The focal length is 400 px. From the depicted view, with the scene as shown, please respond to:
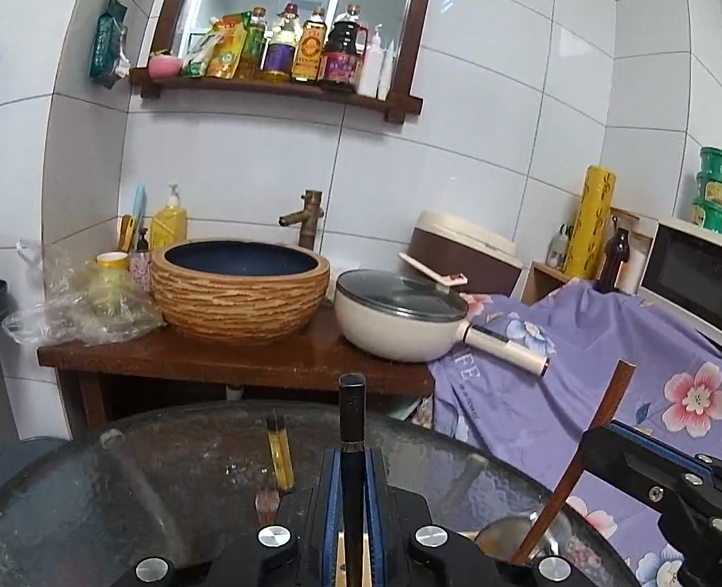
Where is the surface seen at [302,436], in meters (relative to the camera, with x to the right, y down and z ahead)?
(-0.081, 0.194, 0.518)

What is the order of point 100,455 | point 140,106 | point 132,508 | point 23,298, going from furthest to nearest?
point 140,106
point 23,298
point 100,455
point 132,508

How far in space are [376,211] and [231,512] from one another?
35.43 inches

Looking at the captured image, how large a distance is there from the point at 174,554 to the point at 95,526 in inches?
3.78

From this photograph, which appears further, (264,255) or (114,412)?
(264,255)

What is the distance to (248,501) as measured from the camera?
1.251ft

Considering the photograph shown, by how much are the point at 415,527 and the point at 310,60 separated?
1.03 metres

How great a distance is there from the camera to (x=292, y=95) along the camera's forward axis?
95.0cm

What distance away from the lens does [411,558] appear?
68 millimetres

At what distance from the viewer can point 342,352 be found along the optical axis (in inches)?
30.93

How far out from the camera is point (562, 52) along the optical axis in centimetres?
104.2

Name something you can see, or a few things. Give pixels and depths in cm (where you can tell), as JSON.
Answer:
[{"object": "wooden counter", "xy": [226, 356], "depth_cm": 68.7}, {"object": "lidded pan", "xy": [401, 323], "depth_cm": 72.4}, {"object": "round glass table", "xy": [96, 537]}, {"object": "purple floral cloth", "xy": [648, 388], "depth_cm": 69.2}, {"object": "black chopstick", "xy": [353, 440], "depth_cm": 11.3}, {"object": "woven basin", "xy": [239, 284], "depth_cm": 66.0}]

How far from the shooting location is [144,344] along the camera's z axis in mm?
672

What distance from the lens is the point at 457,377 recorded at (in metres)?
0.77

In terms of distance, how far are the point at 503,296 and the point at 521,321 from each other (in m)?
0.19

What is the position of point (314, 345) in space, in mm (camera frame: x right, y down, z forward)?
(-93, 104, 799)

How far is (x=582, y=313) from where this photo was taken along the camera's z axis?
0.95 meters
